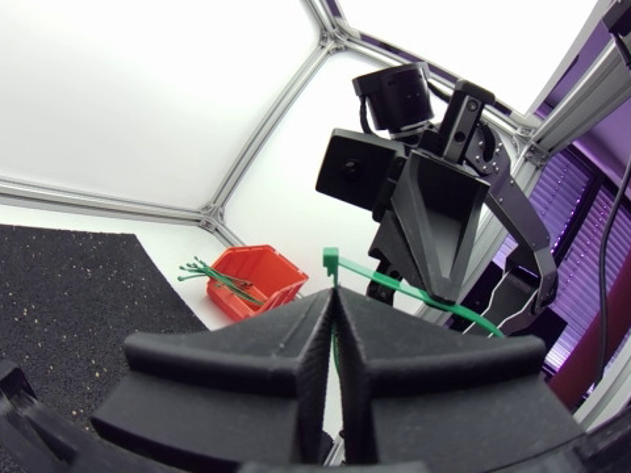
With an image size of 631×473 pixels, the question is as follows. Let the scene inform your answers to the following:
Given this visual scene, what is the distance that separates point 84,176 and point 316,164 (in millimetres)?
641

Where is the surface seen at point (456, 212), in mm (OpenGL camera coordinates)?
(74, 12, -144)

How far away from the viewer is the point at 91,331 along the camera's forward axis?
0.314 meters

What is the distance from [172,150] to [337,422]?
0.736m

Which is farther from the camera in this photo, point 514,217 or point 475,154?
point 514,217

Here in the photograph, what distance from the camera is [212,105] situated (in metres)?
0.706

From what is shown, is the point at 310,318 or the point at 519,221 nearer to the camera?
the point at 310,318

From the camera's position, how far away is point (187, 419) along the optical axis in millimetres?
33

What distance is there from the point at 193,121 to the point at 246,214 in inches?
13.99

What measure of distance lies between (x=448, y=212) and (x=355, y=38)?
0.899m

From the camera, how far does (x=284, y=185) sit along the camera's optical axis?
90.4 cm

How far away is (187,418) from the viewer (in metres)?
0.034

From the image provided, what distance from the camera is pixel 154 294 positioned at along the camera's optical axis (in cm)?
48.5

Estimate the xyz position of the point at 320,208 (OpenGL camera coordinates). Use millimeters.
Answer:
(13, 82, -865)

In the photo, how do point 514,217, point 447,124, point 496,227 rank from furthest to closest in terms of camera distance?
1. point 496,227
2. point 514,217
3. point 447,124

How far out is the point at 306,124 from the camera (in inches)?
34.72

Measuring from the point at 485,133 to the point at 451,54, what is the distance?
0.542 m

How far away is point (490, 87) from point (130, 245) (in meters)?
0.932

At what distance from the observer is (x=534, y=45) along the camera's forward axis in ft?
1.173

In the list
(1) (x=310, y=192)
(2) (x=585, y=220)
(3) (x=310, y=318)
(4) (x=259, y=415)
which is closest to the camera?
(4) (x=259, y=415)

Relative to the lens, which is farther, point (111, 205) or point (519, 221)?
point (111, 205)

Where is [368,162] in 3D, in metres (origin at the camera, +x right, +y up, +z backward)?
(0.035, 0.048, -0.188)

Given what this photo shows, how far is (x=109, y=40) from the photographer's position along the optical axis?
366 millimetres
